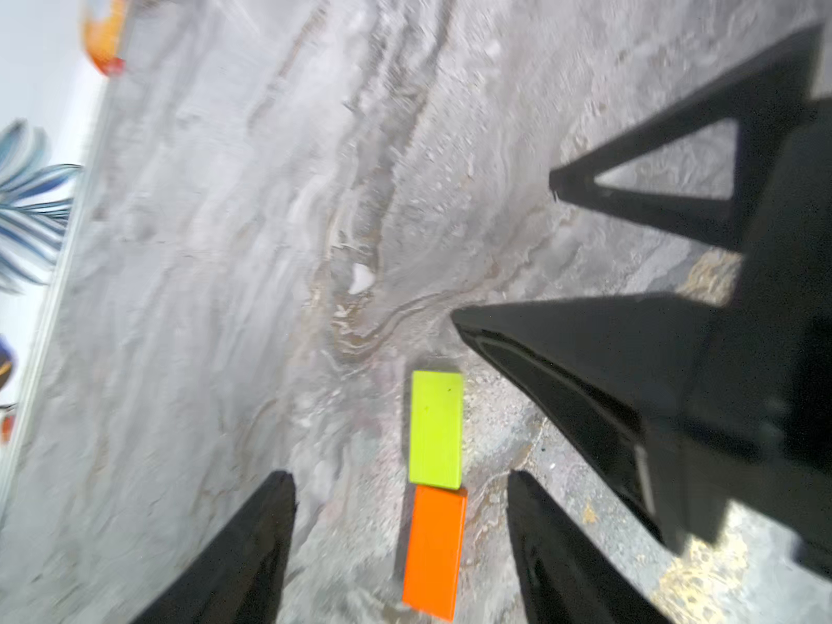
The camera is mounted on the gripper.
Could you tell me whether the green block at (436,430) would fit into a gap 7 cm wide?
Yes
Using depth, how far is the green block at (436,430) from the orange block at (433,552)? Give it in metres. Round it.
0.06 m or so.
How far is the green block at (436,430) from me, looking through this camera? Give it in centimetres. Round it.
The depth is 20 cm.
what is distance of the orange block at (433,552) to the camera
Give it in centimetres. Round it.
Depth: 19 cm.
